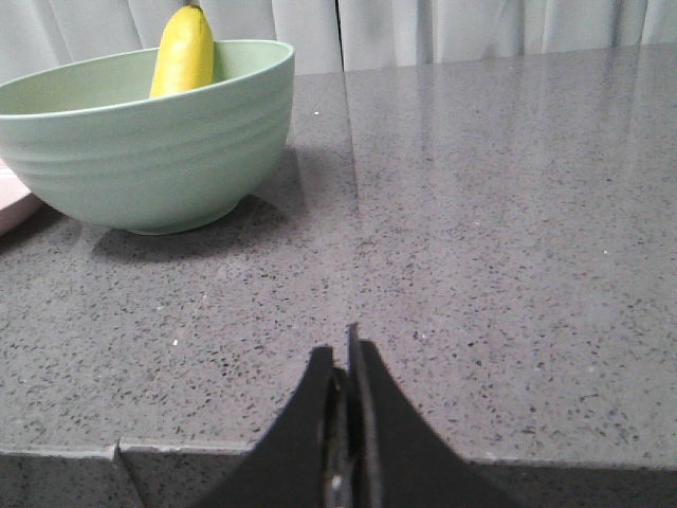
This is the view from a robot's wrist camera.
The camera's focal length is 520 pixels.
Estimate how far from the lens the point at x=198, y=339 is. approximately 24.9 cm
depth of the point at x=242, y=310 approximately 26.5 cm
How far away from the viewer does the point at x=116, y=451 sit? approximately 19.8 cm
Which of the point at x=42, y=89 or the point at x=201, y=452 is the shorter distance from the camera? the point at x=201, y=452
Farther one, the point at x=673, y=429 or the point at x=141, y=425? the point at x=141, y=425
